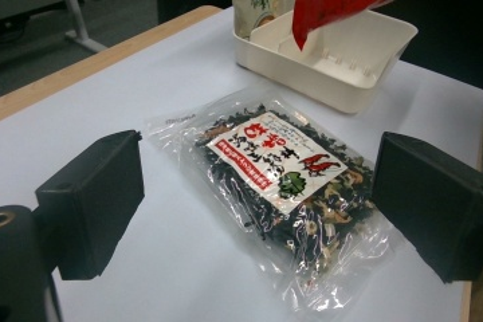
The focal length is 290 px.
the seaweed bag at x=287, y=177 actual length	26.6 centimetres
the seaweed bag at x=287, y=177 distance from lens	29.0 centimetres
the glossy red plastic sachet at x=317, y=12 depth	24.2 centimetres
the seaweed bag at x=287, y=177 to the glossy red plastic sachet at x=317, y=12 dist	14.9 centimetres
